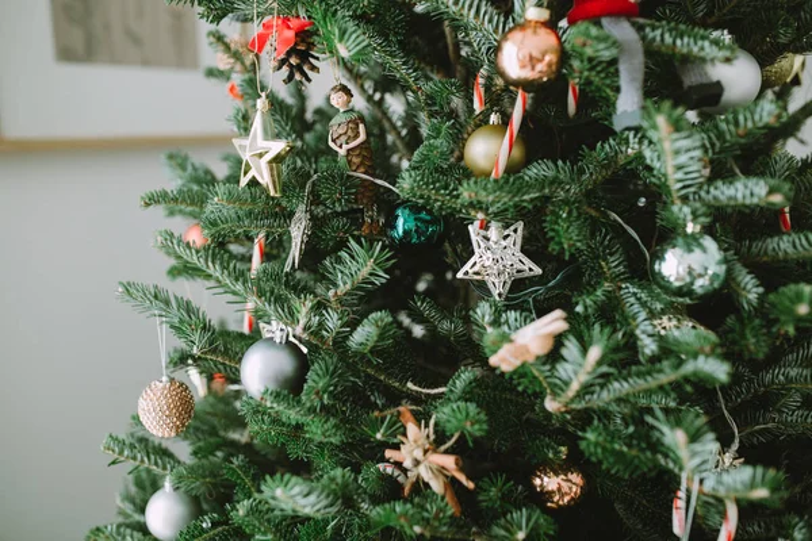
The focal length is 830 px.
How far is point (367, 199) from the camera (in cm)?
83.3
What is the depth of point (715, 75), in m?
0.700
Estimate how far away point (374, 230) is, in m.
0.837
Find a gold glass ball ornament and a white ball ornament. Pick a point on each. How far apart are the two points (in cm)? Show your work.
Gold glass ball ornament: at (529, 52), depth ~ 65.6 cm
White ball ornament: at (726, 81), depth ~ 70.6 cm
Gap in the image plane ~ 17.5 cm
Depth gap = 70.6 - 65.6 = 5.0 cm
Distance = sqrt(gap in the image plane**2 + depth gap**2) = sqrt(17.5**2 + 5.0**2) = 18.2 cm
